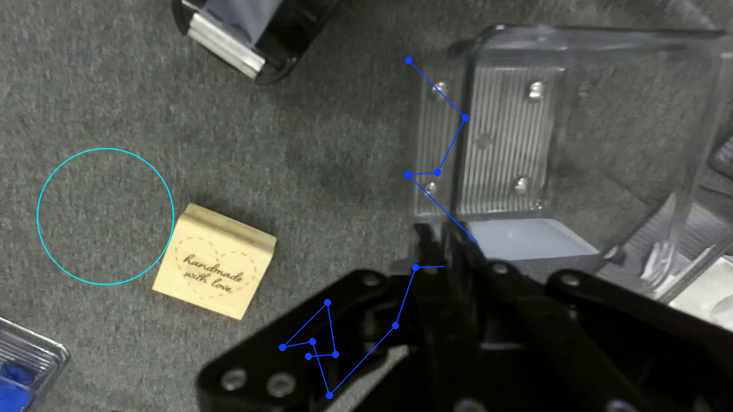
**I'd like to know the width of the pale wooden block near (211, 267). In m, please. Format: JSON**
{"value_m": 0.055}

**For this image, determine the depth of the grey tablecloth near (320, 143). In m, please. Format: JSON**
{"value_m": 0.231}

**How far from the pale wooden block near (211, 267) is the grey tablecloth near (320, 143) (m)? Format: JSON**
{"value_m": 0.094}

